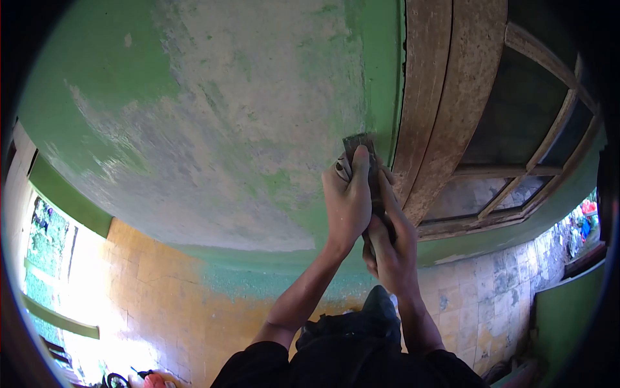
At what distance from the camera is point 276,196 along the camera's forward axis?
0.393 m

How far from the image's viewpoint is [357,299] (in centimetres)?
130.2

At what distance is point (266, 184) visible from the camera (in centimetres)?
35.6

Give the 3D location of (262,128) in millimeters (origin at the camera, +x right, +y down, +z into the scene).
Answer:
(-62, -85, 240)

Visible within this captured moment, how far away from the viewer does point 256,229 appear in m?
0.571

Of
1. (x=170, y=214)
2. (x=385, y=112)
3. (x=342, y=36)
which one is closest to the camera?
(x=342, y=36)

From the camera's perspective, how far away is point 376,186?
9.59 inches

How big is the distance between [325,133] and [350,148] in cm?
3.8

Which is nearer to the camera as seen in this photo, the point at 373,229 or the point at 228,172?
the point at 373,229

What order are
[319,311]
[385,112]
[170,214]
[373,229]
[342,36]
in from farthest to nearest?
[319,311], [170,214], [373,229], [385,112], [342,36]

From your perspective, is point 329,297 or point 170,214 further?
point 329,297

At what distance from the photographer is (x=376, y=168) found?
0.800 feet

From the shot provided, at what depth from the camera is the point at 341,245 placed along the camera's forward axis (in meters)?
0.238

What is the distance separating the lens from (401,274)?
0.674 ft

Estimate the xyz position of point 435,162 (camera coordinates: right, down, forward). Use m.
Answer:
(0.207, -0.055, 0.278)

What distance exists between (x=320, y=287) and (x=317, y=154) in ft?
0.674

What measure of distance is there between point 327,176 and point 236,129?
0.441 feet

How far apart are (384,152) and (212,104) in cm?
24.0

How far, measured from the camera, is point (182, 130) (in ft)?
0.764

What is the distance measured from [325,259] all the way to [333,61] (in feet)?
0.766

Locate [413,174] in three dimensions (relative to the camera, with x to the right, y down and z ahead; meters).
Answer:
(0.177, -0.036, 0.306)

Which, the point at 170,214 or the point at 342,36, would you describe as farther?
the point at 170,214

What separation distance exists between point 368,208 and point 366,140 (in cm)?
8.5
